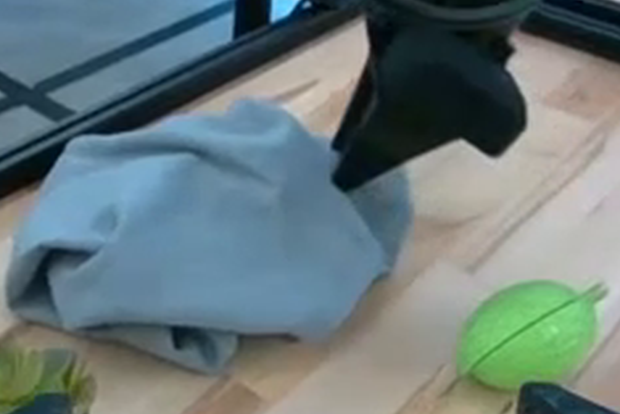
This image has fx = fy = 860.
Question: Give me the width of the grey cloth, please. Use a full sentence.
Answer: Side to side, the width of the grey cloth is about 0.189 m.

Question: What's the depth of the green fruit seen at x=528, y=336 in this frame? Use a full sentence.
Answer: The green fruit seen at x=528, y=336 sits 0.389 m from the camera.

Question: I'd like to know the distance between the green fruit seen at x=528, y=336 and the grey cloth seen at x=193, y=241. Use a full sentence.
Answer: Between the green fruit seen at x=528, y=336 and the grey cloth seen at x=193, y=241, the distance is 0.161 m.

